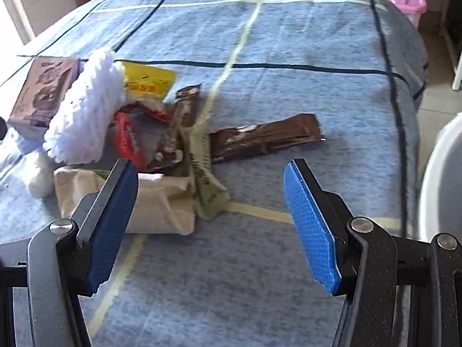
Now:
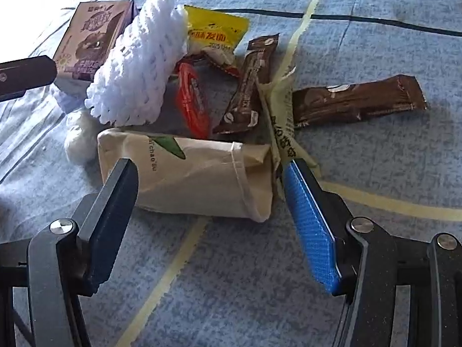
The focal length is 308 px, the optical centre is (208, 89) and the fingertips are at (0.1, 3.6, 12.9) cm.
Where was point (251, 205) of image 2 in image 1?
[175, 223]
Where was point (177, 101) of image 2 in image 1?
[116, 144]
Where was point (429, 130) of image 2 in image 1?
[328, 157]
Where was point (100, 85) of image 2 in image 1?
[55, 132]
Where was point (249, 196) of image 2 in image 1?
[171, 215]
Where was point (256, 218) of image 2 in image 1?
[181, 233]
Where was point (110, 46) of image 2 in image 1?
[60, 99]
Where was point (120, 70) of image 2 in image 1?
[70, 119]
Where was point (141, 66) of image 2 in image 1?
[87, 116]
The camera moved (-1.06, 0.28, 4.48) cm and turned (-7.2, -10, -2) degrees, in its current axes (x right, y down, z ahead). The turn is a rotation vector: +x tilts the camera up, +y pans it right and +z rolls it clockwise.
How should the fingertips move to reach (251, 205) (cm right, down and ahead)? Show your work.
Same point in image 1: (175, 223)
Lens distortion: too large to triangulate
Depth: about 12.1 cm
Right of the camera: about 1.8 cm
Down from the camera: about 4.8 cm
From the fingertips = (right, down, depth) - fingertips = (1.8, 4.8, 12.1) - (0.1, 3.6, 12.9) = (1.7, 1.2, -0.8) cm
Would the fingertips close on that exact spot? yes
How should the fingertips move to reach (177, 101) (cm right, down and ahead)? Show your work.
Same point in image 1: (116, 144)
Lens distortion: small
With the camera's turn undone = (116, 144) rotated by (7.2, 10, 2) degrees = (172, 101)
Parallax in x = 172 - 177 = -5 px, too small to triangulate
Depth: about 17.0 cm
Right of the camera = (x - centre x) * depth / focal length = (177 - 208) * 17.0 / 308 = -1.7 cm
Down from the camera = (y - centre y) * depth / focal length = (101 - 89) * 17.0 / 308 = 0.7 cm
From the fingertips = (right, down, depth) - fingertips = (-1.7, 0.7, 17.0) - (0.1, 3.6, 12.9) = (-1.8, -2.9, 4.1) cm
Would the fingertips close on that exact spot? no
